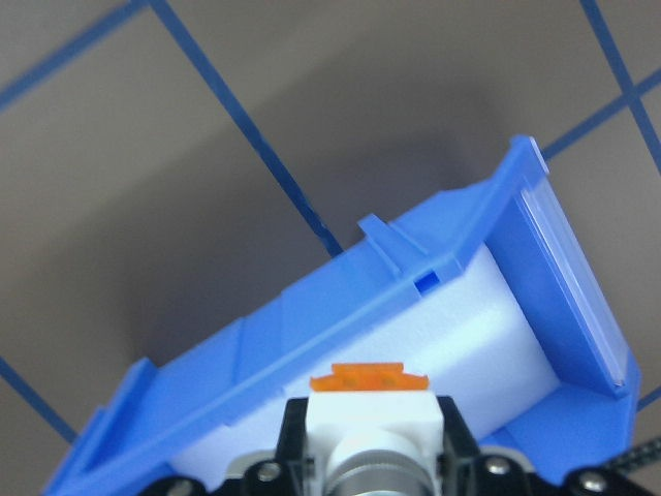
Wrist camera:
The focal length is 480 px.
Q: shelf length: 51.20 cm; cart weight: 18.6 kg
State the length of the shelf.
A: 51.20 cm
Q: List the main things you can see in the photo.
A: A blue and white plastic object, a gripper with an orange tip, and a tiled surface with blue lines.
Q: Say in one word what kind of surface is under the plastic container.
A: Tiles
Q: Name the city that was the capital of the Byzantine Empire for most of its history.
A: Constantinople was the capital of the Byzantine Empire for most of its history.
Q: For the blue bin at pixel x=309, y=330 and the spot at pixel x=131, y=370, whose distance to the camera is larger?
A: the spot at pixel x=131, y=370
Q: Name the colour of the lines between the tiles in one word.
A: Blue
